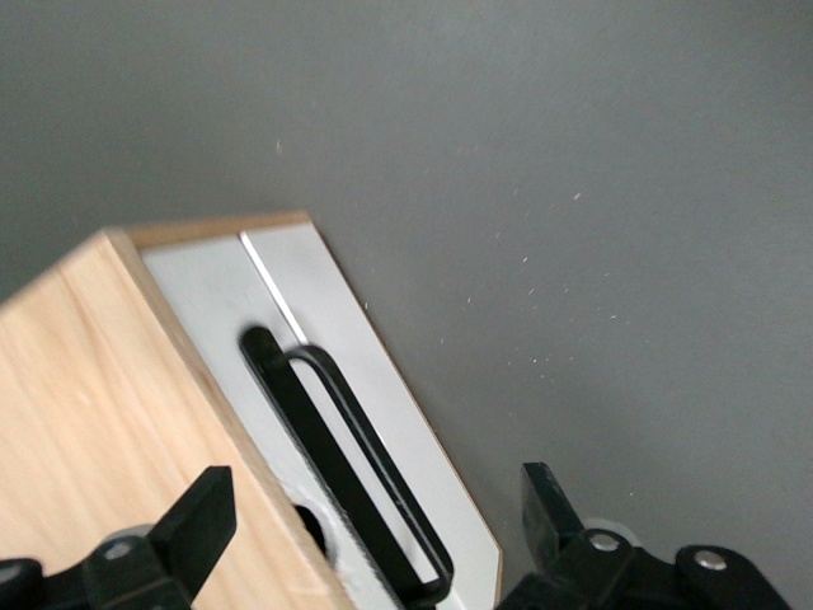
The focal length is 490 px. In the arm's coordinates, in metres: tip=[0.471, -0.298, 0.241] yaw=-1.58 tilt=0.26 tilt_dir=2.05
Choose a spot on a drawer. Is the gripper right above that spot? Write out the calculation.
Drawer: at (333, 421)
Spot straight below the gripper: (467, 323)
Offset right in the image: about -0.061 m
Offset up in the image: about -0.027 m
Image right, in the arm's axes = (cos(yaw), sin(yaw)) = (cos(-1.58), sin(-1.58)) = (-0.009, -1.000)
Image up, in the arm's axes = (-sin(yaw), cos(yaw)) = (1.000, -0.009)
Move = offset right * image right + offset up * image up = -0.061 * (-0.009, -1.000) + (-0.027) * (1.000, -0.009) = (-0.026, 0.061) m
New position = tip + move = (0.471, -0.298) + (-0.026, 0.061) = (0.445, -0.237) m
Distance to move = sqrt((-0.026)^2 + 0.061^2) = 0.066 m
Lined up (within 0.02 m)? 0.066 >= 0.02, so no
